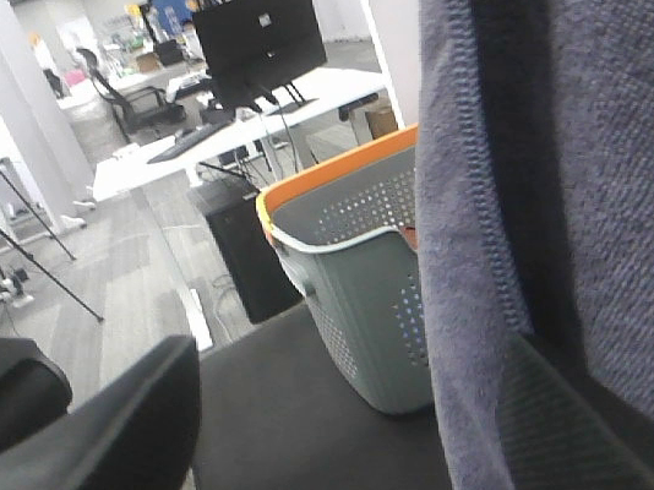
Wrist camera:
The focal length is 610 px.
### how far away is pixel 58,12 from the camera in this shot
No need to be exact.
5.0 m

### From this vantage point, how far off is pixel 6,14? No need to be exact.
4.8 m

### If I'm looking through this camera, how far away is pixel 170,28? No need to be exact.
5.0 m

### Distance to pixel 17,240 exceeds distance to pixel 102,272 by how much? No need to be exact.
0.9 m

